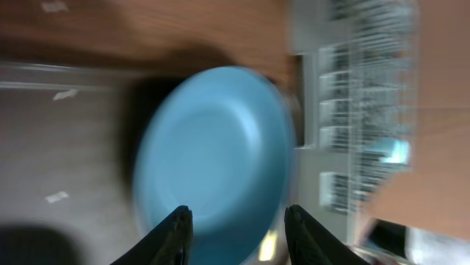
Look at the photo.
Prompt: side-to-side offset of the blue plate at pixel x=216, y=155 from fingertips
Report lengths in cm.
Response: left: 2.3

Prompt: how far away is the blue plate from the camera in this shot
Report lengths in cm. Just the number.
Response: 27.5

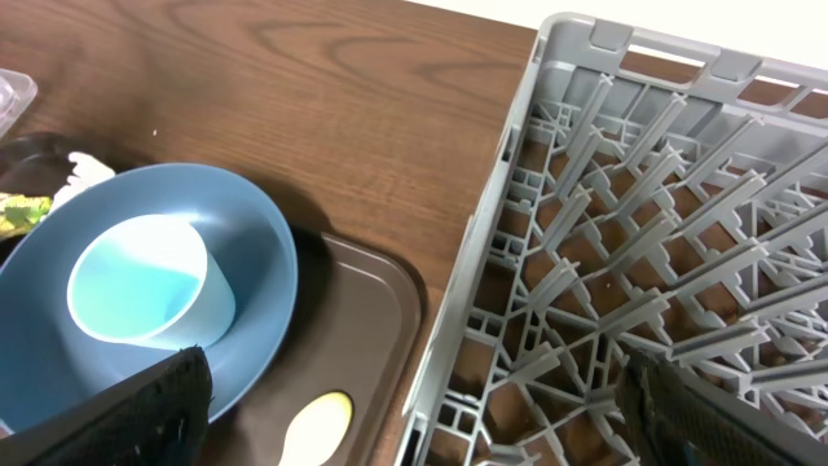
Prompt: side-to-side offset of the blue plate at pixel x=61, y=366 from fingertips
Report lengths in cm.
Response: left: 24.0

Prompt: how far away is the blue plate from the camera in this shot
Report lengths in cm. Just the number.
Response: 28.6

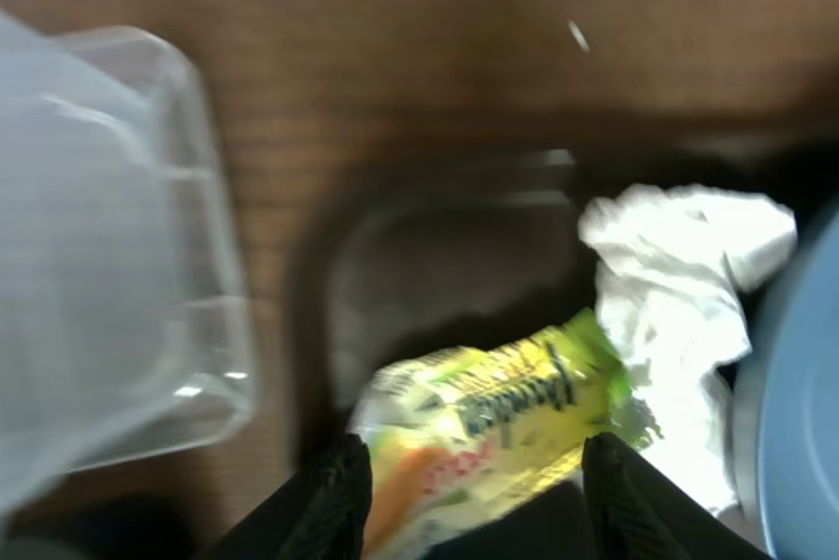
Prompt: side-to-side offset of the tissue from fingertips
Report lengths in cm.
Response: right: 6.0

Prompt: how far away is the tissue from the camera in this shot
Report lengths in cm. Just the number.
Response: 13.4

